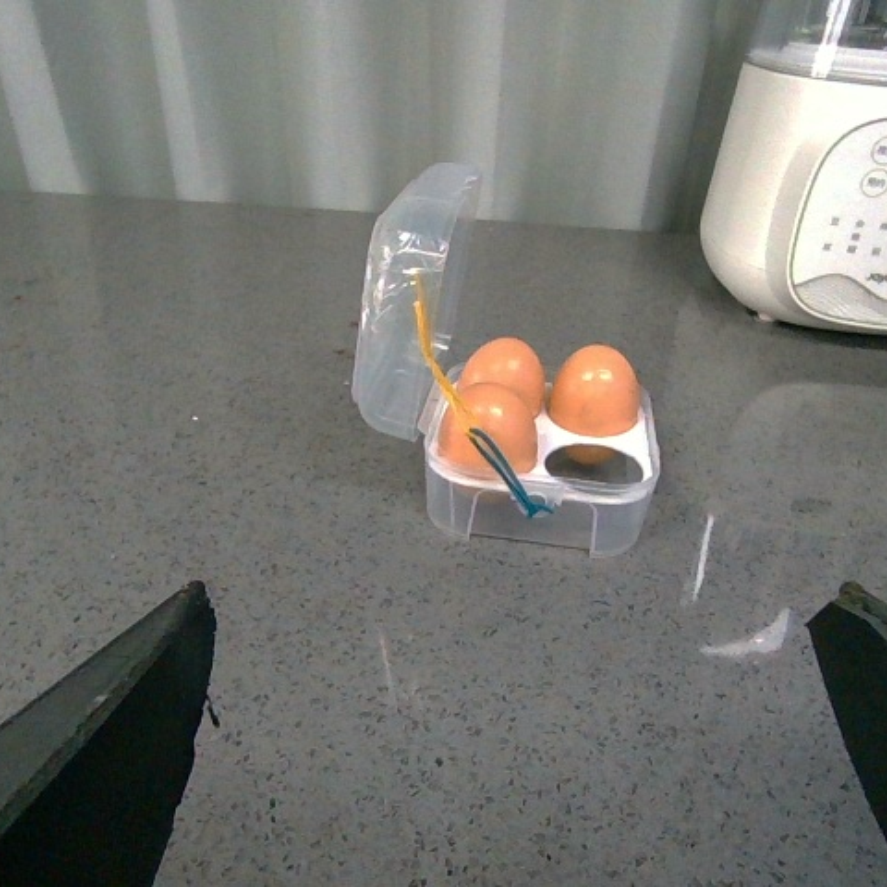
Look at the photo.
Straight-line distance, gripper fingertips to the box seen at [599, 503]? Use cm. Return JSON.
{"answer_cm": 19.7}
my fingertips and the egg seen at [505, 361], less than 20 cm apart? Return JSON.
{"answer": false}
